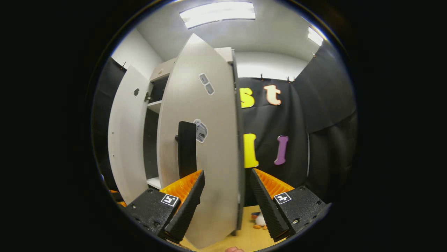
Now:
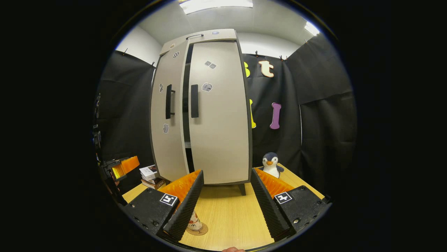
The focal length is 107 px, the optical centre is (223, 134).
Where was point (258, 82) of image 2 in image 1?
[264, 112]
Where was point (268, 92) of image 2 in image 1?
[274, 123]
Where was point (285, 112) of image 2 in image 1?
[292, 145]
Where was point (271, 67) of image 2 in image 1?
[277, 92]
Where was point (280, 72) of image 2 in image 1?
[288, 97]
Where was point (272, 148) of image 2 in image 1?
hidden
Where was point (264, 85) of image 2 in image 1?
[270, 115]
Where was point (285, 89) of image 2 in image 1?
[292, 118]
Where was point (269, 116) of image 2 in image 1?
[274, 151]
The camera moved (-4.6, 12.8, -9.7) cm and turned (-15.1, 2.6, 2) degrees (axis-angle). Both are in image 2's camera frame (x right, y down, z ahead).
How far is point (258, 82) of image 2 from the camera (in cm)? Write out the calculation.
Match in image 1: (264, 112)
Lens distortion: too large to triangulate
Estimated depth ≈ 87.1 cm
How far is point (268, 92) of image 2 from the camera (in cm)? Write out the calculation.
Match in image 1: (274, 123)
Lens distortion: too large to triangulate
Estimated depth ≈ 89.2 cm
